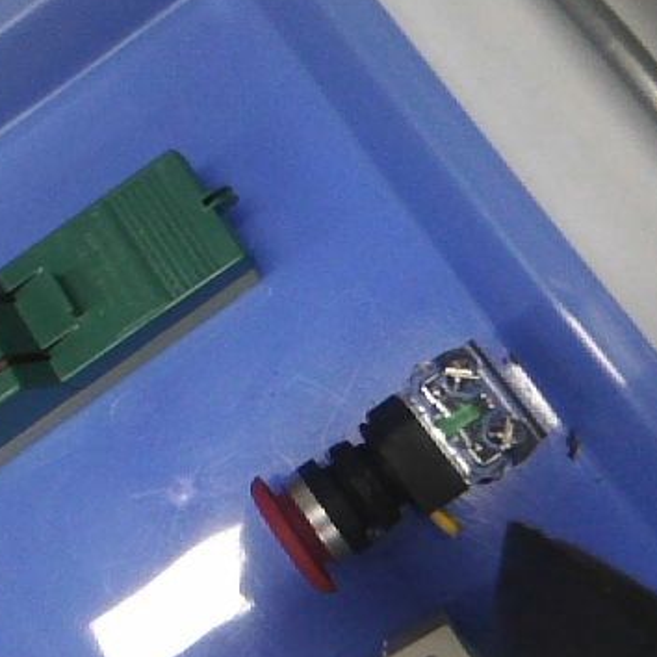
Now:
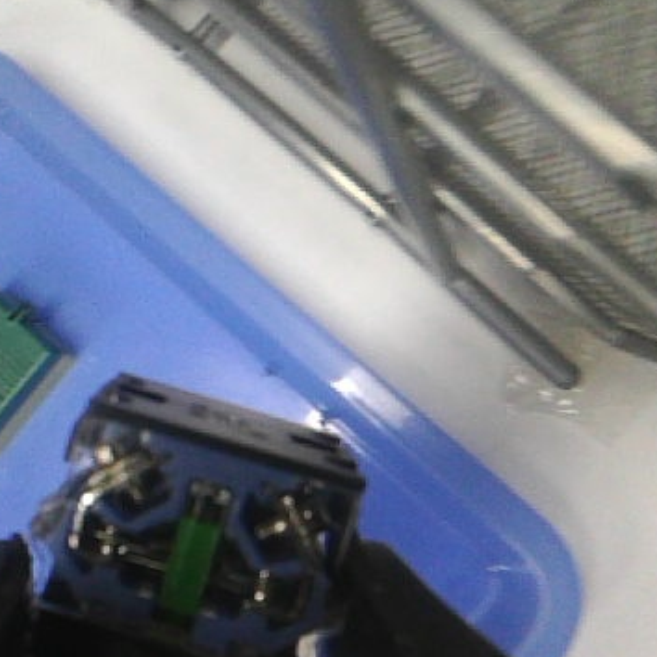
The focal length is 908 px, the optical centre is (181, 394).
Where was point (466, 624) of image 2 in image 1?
on the gripper
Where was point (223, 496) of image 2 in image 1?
moved
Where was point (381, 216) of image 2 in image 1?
out of view
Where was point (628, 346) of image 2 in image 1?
out of view
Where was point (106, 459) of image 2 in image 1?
moved
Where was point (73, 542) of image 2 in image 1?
moved
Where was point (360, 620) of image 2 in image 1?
on the gripper
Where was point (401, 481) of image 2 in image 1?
out of view
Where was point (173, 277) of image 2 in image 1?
[417, 207]
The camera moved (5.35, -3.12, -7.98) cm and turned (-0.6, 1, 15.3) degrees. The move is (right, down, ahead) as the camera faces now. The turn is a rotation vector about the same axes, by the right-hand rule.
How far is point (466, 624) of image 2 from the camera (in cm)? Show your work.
Match in image 1: it moves with the camera, so can't triangulate
Depth ≈ 9.7 cm
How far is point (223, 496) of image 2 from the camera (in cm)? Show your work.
Match in image 1: it moved, so can't triangulate
Depth ≈ 10.8 cm
